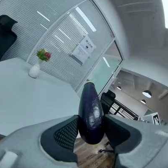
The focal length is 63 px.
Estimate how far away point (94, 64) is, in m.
1.472
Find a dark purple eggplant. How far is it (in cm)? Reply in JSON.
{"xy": [91, 114], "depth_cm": 10.3}
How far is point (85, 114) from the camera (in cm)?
10.4
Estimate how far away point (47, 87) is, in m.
0.588
